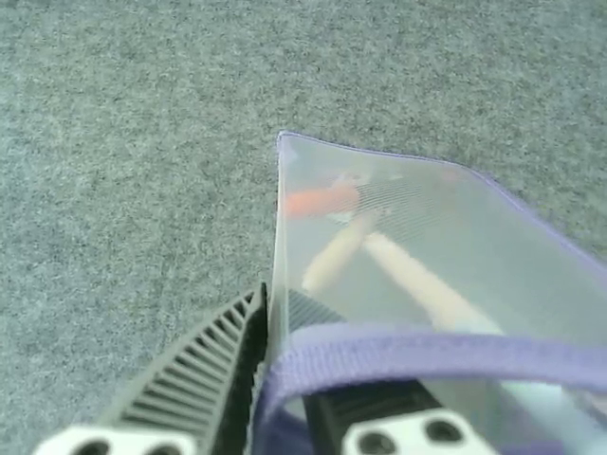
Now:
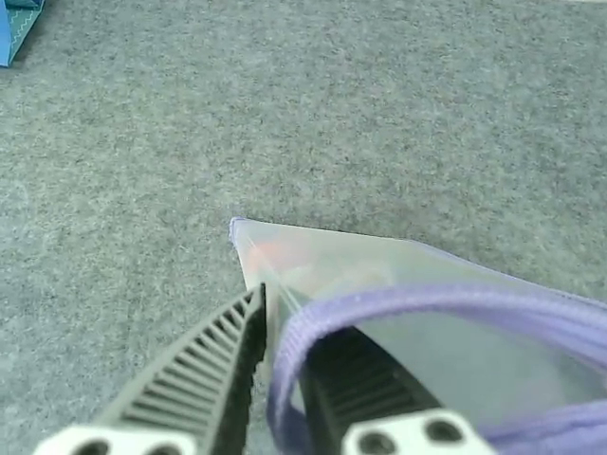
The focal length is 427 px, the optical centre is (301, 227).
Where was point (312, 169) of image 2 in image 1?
[371, 128]
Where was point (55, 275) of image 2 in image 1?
[87, 222]
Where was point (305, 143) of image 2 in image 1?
[366, 97]
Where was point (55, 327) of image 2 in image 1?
[85, 277]
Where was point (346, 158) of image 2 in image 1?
[411, 119]
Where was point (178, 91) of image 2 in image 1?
[229, 28]
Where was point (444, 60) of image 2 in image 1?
[533, 12]
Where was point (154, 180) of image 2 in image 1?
[196, 127]
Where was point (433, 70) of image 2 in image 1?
[520, 24]
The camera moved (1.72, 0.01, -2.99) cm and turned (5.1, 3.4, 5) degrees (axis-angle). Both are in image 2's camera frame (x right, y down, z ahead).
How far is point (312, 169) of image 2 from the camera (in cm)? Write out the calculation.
In image 1: (371, 128)
Lens distortion: small
Without the rotation = (371, 128) rotated by (-5.1, -3.4, -5) degrees = (337, 163)
Disparity in x = 337 - 312 = 25 px
Pixels from centre = 337 - 301 = 36 px
Depth = (focal length * move right - pixels from centre * move ahead) / disparity = (427 * 1.72 - 36 * (-2.99)) / 25 = (734.44 - (-107.64)) / 25 = 842.08 / 25 = 33.7 cm
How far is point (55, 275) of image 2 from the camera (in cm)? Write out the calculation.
In image 1: (87, 222)
Lens distortion: small
Without the rotation = (87, 222) rotated by (-5.1, -3.4, -5) degrees = (55, 281)
Disparity in y = 281 - 275 = 6 px, too small to triangulate
Estimated depth: about 28.5 cm
